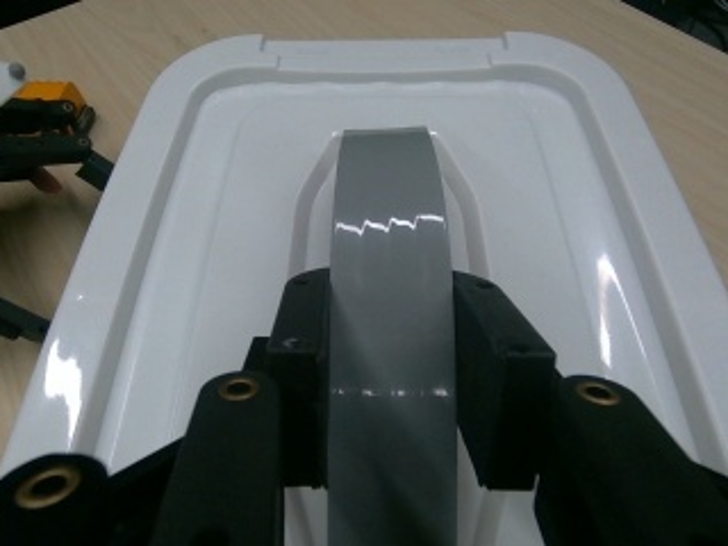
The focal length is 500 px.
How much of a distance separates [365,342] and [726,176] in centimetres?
34.8

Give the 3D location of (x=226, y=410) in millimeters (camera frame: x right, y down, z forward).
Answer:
(-18, 18, 65)

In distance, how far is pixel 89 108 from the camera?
34.7 cm

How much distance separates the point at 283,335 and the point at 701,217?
12.88 inches

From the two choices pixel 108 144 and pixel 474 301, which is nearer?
pixel 474 301

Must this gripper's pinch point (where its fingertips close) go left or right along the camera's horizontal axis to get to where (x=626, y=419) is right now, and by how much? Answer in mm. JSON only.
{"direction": "right", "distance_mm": 31}

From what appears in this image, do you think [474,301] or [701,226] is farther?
[701,226]

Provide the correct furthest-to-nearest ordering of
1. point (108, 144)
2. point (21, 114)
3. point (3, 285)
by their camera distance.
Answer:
point (108, 144) > point (3, 285) > point (21, 114)

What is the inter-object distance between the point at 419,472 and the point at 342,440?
0.015 m

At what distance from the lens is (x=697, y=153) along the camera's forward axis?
344 mm

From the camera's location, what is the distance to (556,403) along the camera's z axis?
71 millimetres

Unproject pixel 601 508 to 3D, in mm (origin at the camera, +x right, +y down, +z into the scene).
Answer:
(26, 26, 56)

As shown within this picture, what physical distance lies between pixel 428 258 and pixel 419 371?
2.3 centimetres

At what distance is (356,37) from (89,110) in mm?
214

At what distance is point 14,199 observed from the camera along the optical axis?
1.034 ft

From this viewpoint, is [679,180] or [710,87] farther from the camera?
[710,87]

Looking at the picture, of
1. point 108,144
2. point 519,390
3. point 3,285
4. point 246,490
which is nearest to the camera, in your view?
point 246,490

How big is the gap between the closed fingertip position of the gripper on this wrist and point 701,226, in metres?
0.285

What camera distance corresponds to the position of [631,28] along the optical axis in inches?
16.53

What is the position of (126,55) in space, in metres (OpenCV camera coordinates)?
(-0.196, -0.179, 0.395)

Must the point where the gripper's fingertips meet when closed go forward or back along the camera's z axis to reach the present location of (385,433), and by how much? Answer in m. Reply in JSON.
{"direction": "back", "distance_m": 0.025}

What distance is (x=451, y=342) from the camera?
9.2 centimetres

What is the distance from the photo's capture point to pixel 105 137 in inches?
13.58

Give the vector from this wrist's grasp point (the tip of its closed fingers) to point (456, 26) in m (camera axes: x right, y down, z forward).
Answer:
(0.073, -0.213, 0.303)

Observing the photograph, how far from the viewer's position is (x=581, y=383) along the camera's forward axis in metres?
0.073

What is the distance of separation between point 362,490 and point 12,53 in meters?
0.486

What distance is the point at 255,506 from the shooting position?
50 millimetres
